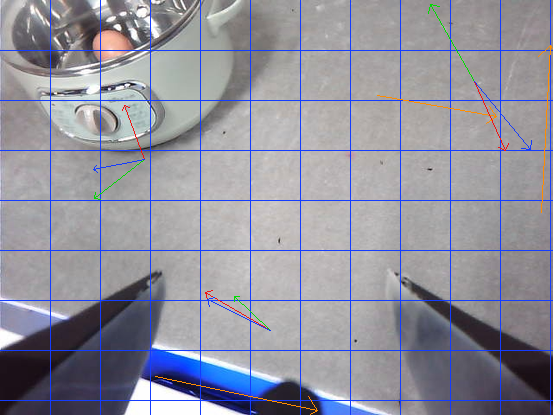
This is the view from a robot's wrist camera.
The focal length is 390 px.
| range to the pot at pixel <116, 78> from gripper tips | 32 cm |
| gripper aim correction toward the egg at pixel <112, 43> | 20 cm left, 8 cm up |
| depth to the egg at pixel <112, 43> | 45 cm |
